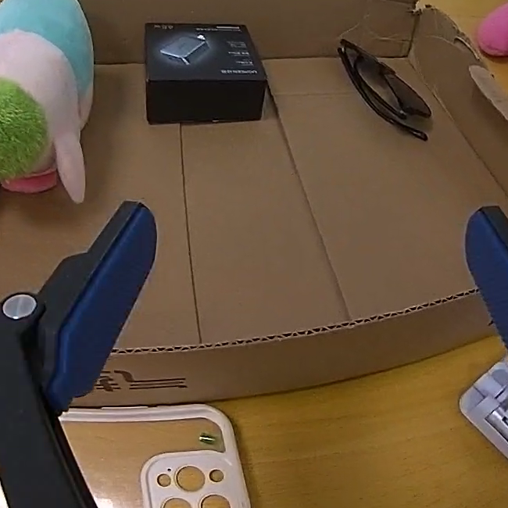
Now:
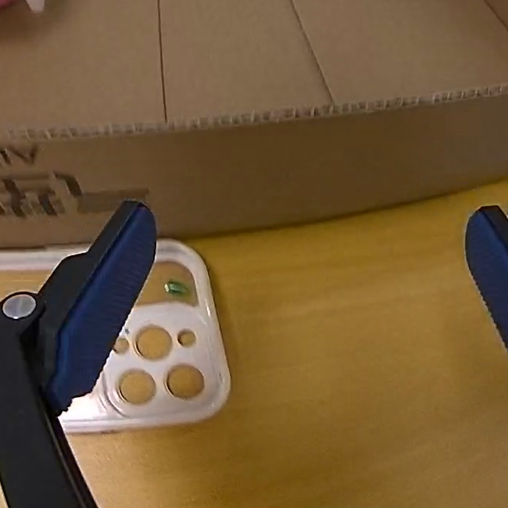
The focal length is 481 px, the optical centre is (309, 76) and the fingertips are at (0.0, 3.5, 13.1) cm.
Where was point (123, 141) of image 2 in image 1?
[164, 354]
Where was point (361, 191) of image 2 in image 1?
[360, 364]
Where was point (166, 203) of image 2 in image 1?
[198, 379]
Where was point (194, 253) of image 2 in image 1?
[221, 413]
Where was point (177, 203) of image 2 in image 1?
[206, 378]
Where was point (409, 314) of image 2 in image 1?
[413, 451]
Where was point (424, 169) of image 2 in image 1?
[414, 345]
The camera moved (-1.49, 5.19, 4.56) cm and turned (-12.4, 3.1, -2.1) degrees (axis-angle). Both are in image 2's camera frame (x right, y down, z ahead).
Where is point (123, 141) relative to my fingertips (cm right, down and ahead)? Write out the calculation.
Same point in image 1: (164, 354)
Lens distortion: too large to triangulate
Depth by eye ≈ 12.9 cm
Right of the camera ≈ -5.3 cm
Down from the camera ≈ 1.8 cm
Offset = (right, down, depth) - fingertips = (-5.3, 1.8, 12.9) - (0.0, 3.5, 13.1) = (-5.3, -1.7, -0.2) cm
Is that point where the fingertips would close? no
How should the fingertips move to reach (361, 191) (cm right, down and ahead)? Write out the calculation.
Same point in image 1: (360, 364)
Lens distortion: too large to triangulate
Depth by eye ≈ 19.9 cm
Right of the camera ≈ 2.2 cm
Down from the camera ≈ 4.9 cm
Offset = (right, down, depth) - fingertips = (2.2, 4.9, 19.9) - (0.0, 3.5, 13.1) = (2.2, 1.4, 6.8) cm
Is that point where the fingertips would close? no
